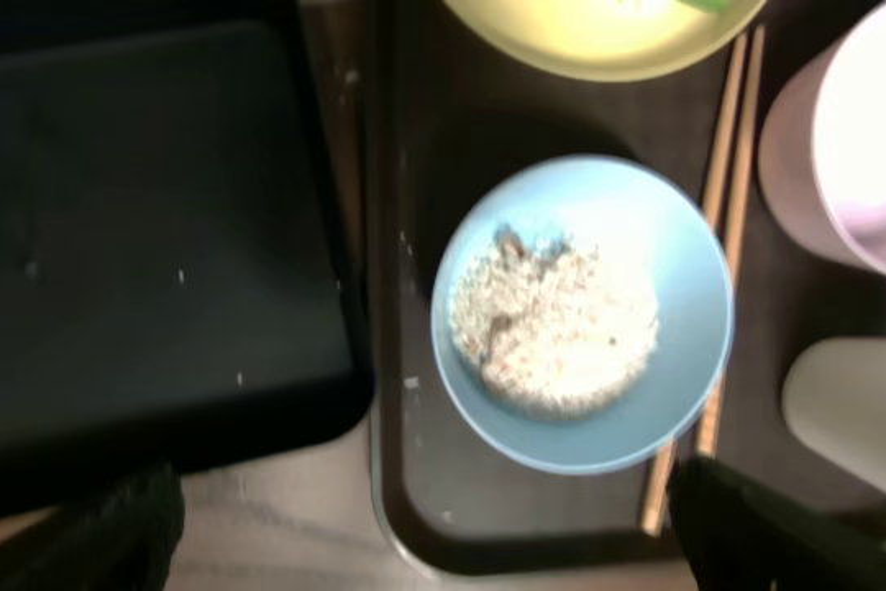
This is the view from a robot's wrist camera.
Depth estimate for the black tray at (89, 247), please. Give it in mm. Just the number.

224

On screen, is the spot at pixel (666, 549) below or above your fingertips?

Below

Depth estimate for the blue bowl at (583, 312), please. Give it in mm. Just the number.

238

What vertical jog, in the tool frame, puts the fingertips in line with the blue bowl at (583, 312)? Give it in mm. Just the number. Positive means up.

-39

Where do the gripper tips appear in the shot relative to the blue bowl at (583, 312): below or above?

Below

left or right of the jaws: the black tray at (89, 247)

left

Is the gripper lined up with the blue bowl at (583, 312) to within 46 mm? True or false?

False

